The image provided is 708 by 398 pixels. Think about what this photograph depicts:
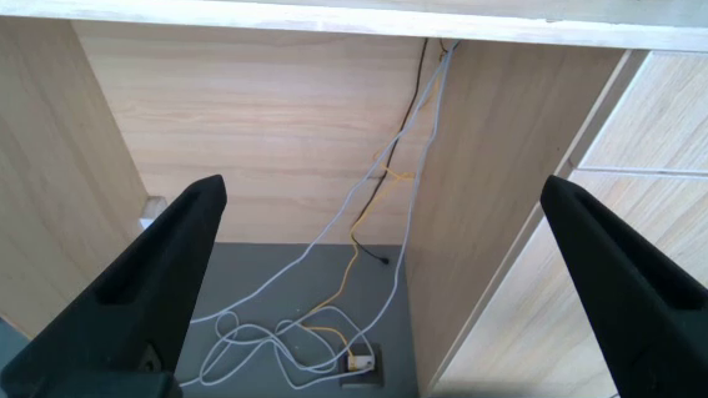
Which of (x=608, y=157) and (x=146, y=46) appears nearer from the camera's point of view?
(x=608, y=157)

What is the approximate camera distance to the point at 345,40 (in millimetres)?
856

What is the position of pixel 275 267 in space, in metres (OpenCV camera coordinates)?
(-0.241, 0.213, 1.273)

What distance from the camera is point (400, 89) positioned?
927mm

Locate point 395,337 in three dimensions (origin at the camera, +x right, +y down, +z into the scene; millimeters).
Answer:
(117, 390, 1150)

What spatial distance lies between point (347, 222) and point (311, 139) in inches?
13.22

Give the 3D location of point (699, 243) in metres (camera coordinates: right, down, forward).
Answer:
(0.374, 0.049, 0.438)

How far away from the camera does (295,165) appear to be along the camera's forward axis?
43.14 inches

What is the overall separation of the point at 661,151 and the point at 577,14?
20.8 centimetres

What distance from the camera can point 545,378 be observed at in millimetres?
854

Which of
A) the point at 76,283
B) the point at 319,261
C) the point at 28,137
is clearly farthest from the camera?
the point at 319,261

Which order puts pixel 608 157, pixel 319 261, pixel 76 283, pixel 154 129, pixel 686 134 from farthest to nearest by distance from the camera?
1. pixel 319 261
2. pixel 154 129
3. pixel 76 283
4. pixel 608 157
5. pixel 686 134

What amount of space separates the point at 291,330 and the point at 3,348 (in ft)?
2.412

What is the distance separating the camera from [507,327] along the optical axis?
679 millimetres

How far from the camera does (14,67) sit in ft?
2.229

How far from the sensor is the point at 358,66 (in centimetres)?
88.8

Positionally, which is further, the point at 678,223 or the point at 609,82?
the point at 678,223

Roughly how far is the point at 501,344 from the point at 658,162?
458 mm

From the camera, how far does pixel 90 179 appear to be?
2.912 ft

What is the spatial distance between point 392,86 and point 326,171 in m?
0.304

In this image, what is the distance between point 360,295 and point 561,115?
88.6 centimetres

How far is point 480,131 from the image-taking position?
69.0 cm
